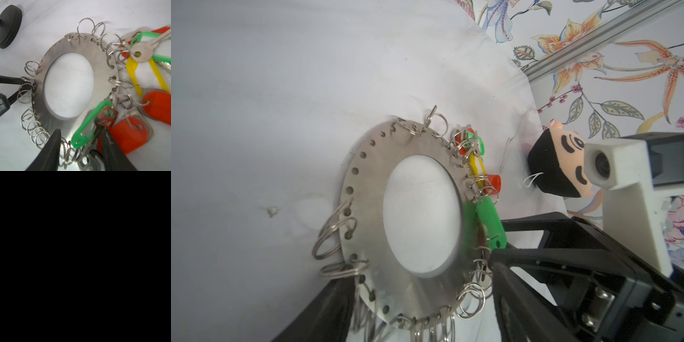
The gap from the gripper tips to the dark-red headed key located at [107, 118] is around 3 cm.
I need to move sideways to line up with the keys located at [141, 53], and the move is 6 cm right.
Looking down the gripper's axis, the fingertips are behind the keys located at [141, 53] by 3 cm.
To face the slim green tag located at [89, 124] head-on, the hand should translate 1 cm right and 1 cm up.
